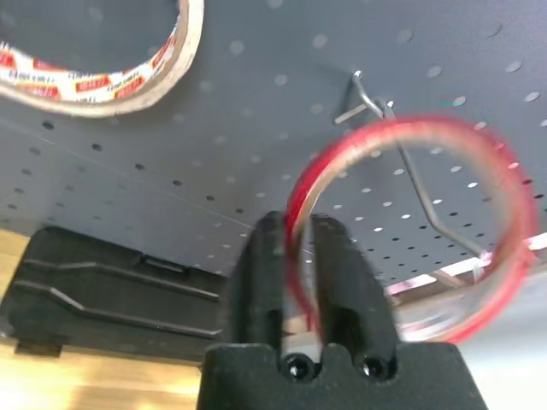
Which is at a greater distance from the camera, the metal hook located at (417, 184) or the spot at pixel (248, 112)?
metal hook located at (417, 184)

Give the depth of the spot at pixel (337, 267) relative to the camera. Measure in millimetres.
93

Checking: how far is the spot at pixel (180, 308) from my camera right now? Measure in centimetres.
28.7

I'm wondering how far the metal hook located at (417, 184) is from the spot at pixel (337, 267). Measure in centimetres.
15.8

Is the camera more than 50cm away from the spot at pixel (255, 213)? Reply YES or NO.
NO

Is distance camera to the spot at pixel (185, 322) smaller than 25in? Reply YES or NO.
YES

